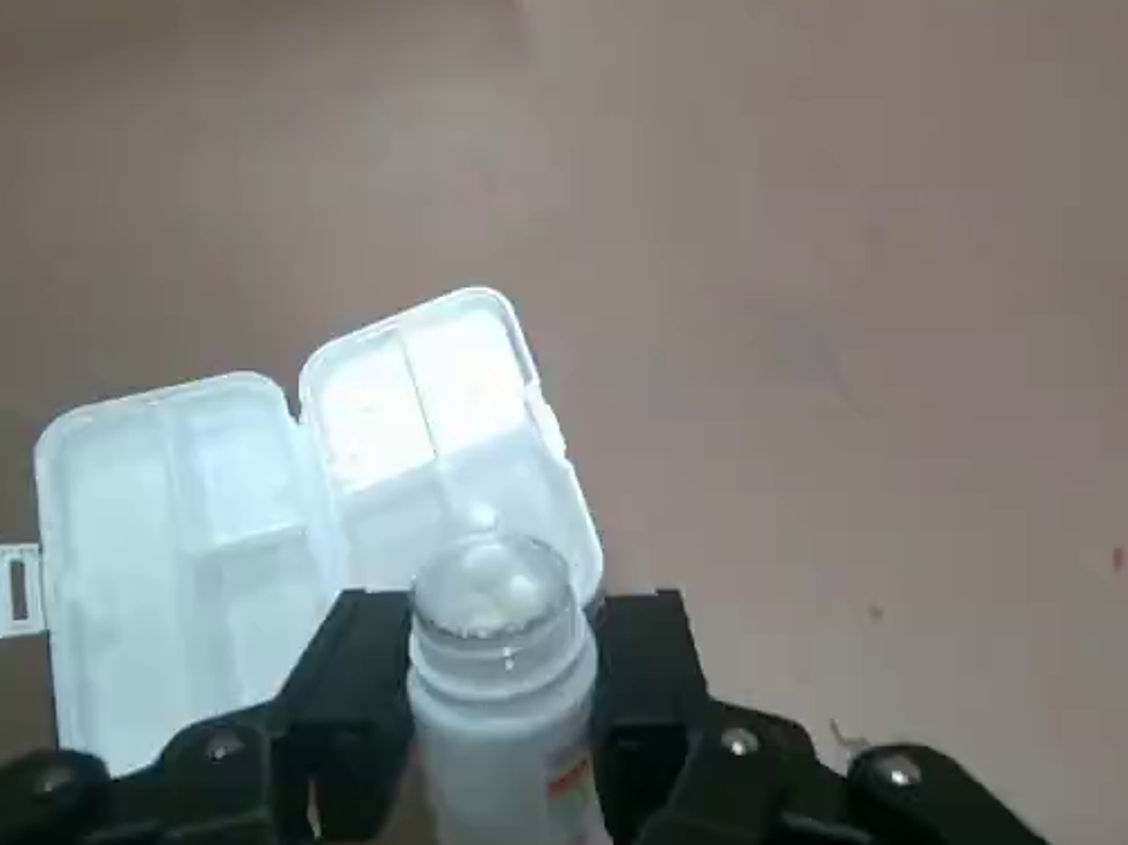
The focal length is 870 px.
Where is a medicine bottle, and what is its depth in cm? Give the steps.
Location: (495, 767)
Edge pixels: (410, 698), (594, 693)
Apparent size = √((594 - 410)² + (698 - 693)²) = 184 px
Real size ≈ 2.6 cm
Distance from the camera = focal length × real size / apparent size = 870 × 2.6 / 184 = 12.3 cm
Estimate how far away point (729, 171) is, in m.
0.33
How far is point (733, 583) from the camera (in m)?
0.27
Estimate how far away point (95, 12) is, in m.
0.37
